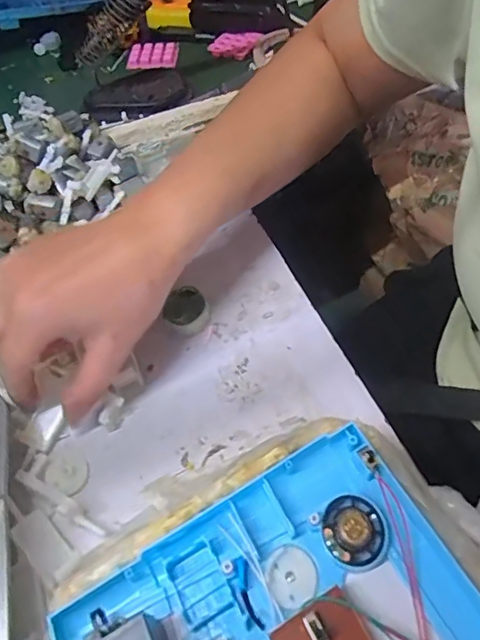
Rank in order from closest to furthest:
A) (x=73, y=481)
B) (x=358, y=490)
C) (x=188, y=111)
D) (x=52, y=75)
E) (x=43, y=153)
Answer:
(x=358, y=490) → (x=73, y=481) → (x=43, y=153) → (x=188, y=111) → (x=52, y=75)

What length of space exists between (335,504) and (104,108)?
433 millimetres

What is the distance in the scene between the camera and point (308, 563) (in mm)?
257

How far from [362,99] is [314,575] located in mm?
302

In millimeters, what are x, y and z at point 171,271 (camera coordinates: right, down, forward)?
(-40, -29, 288)

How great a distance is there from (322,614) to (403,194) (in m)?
0.652

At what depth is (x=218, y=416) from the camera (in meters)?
0.329

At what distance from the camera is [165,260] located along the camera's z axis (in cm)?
28.2

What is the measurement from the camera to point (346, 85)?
0.343 m

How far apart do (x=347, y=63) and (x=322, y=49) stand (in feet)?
0.067

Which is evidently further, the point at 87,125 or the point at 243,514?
the point at 87,125

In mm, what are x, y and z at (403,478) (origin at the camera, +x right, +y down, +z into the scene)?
(81, 75, 268)

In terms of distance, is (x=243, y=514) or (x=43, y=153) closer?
(x=243, y=514)

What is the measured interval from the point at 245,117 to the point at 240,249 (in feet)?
0.348

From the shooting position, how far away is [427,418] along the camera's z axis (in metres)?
0.360

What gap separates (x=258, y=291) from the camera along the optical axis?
376 mm

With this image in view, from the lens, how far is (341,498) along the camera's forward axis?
0.867ft

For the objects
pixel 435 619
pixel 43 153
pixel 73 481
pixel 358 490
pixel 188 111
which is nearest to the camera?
pixel 435 619

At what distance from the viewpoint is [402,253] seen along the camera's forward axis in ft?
3.414

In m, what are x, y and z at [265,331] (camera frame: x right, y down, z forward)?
(0.018, 0.006, 0.358)

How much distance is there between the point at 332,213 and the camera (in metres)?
0.944

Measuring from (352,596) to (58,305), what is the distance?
0.194 meters
